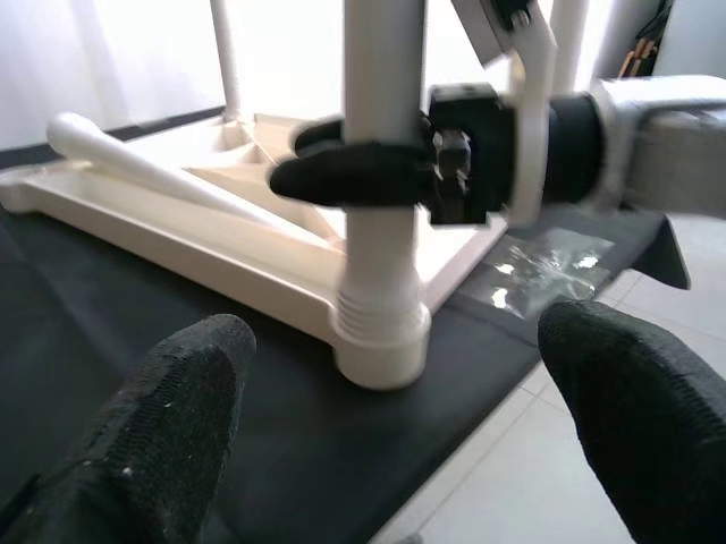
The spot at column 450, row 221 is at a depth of 20 cm.
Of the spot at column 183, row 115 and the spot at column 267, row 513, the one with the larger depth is the spot at column 183, row 115.
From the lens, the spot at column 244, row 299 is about 31 cm away.
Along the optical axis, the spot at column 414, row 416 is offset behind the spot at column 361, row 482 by 3 cm.
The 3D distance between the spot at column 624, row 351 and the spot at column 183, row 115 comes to 84 cm.
